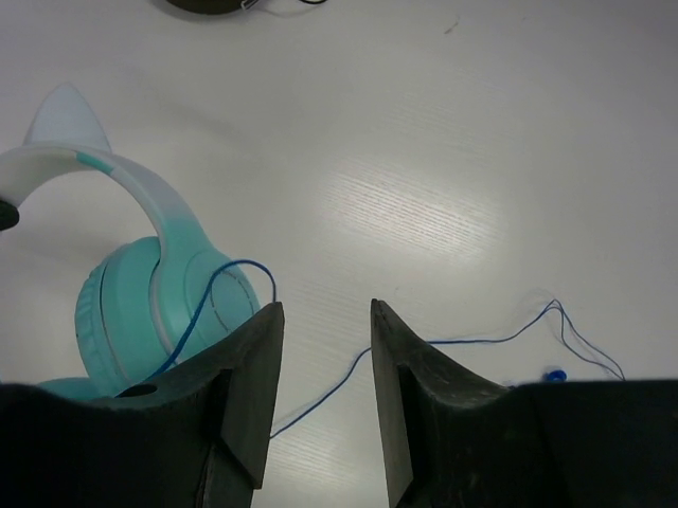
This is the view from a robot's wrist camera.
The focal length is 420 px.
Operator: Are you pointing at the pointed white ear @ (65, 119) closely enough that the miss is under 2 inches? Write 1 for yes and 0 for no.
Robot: 0
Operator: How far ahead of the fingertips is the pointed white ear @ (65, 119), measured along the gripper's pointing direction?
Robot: About 4.4 inches along the axis.
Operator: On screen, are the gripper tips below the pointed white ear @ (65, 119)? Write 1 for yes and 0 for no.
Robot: 1.
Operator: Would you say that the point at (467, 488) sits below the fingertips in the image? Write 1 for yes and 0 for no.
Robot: 1.
